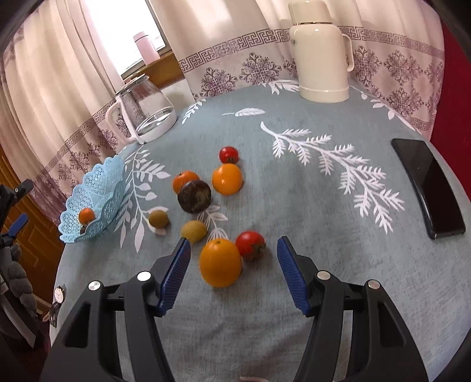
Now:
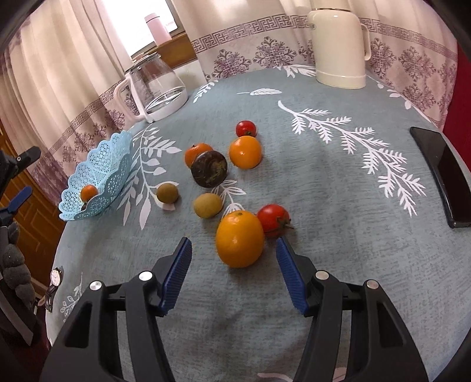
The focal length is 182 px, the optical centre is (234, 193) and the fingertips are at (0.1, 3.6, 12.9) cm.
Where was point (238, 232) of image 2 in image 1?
[217, 258]
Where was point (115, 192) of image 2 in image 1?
[111, 216]
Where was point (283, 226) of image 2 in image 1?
[257, 251]
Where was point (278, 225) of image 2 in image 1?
[253, 250]
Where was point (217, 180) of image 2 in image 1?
[202, 207]
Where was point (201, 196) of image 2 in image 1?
[188, 223]
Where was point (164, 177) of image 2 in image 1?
[155, 202]
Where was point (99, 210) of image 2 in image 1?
[97, 232]
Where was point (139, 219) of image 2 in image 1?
[135, 242]
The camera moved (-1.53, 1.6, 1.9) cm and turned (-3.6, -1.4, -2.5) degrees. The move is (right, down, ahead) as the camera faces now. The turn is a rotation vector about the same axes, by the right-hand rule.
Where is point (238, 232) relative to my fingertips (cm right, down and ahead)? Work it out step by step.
In image 1: (217, 258)
Lens distortion: small
With the camera's turn undone = (217, 258) rotated by (3.6, 1.4, 2.5) degrees = (219, 245)
Disparity in x = 219 - 238 = -19 px
Pixels from centre = 219 - 234 = -15 px
Depth = (focal length * move right - pixels from centre * move ahead) / disparity = (182 * (-1.53) - (-15) * 1.9) / (-19) = (-278.46 - (-28.5)) / (-19) = -249.96 / (-19) = 13.2 cm
Right of the camera = (x - centre x) * depth / focal length = (238 - 234) * 13.2 / 182 = 0.3 cm
Down from the camera = (y - centre y) * depth / focal length = (232 - 193) * 13.2 / 182 = 2.8 cm
From the fingertips = (right, down, depth) - fingertips = (0.3, 2.8, 13.2) - (0.1, 3.6, 12.9) = (0.2, -0.8, 0.3) cm
Would the fingertips close on that exact spot? yes
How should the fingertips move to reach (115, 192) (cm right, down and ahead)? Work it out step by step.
In image 1: (111, 216)
Lens distortion: too large to triangulate
Depth by eye ≈ 24.9 cm
Right of the camera ≈ -19.2 cm
Down from the camera ≈ -0.2 cm
From the fingertips = (right, down, depth) - fingertips = (-19.2, -0.2, 24.9) - (0.1, 3.6, 12.9) = (-19.3, -3.8, 12.0) cm
Would the fingertips close on that exact spot? no
